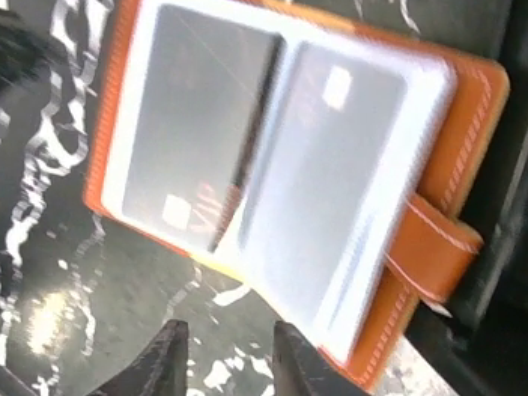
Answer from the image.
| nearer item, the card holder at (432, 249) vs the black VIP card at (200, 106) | The card holder. |
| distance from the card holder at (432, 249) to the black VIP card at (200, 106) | 105 mm. |
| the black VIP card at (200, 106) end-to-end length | 86 mm. |
